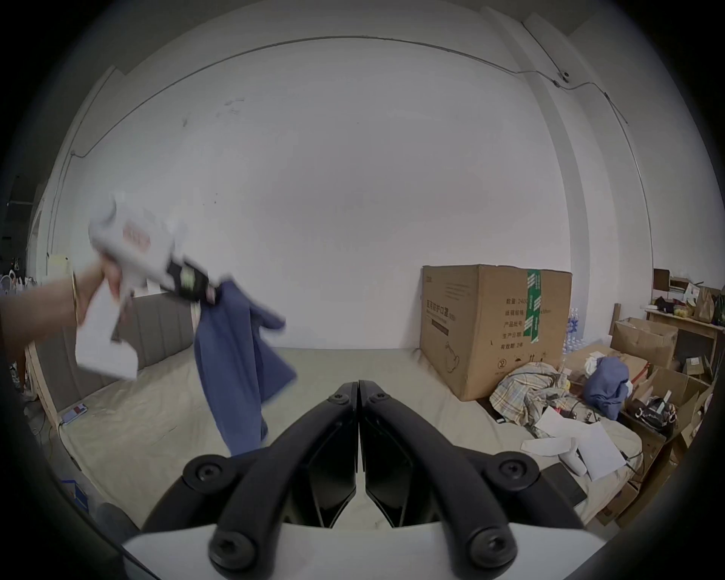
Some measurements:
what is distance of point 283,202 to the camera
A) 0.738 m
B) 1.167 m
B)
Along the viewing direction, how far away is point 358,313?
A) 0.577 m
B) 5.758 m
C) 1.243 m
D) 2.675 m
C)
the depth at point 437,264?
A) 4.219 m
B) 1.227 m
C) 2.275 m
B)
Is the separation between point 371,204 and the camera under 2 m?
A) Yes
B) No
A)
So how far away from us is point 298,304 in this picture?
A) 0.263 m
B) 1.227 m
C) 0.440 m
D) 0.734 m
B)
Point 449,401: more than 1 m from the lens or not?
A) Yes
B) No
B)
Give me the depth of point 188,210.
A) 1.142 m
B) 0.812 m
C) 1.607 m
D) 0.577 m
A)
